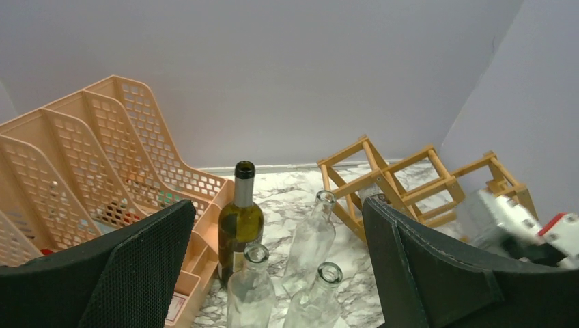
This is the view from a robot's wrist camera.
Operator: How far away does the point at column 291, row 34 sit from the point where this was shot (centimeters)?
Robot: 66.6 cm from the camera.
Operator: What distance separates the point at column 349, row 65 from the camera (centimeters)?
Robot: The depth is 75.7 cm.
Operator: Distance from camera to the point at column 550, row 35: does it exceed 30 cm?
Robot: Yes
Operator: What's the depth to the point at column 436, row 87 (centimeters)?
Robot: 88.2 cm from the camera.
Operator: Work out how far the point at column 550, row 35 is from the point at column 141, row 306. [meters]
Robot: I'd say 0.997 m.
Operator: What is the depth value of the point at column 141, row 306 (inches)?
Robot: Estimated at 3.8 in.
